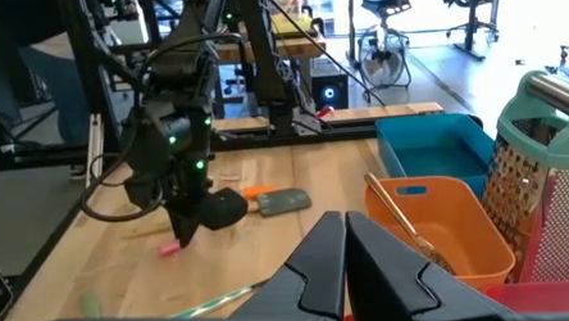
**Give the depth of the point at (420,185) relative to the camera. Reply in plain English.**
Maybe 0.588 meters.

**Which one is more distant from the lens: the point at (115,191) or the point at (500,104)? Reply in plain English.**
The point at (500,104) is deeper.

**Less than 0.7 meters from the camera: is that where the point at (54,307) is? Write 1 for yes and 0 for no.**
1

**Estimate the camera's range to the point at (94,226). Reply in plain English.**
It's 0.692 meters away.

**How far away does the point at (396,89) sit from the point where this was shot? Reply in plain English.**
Close to 3.575 meters.

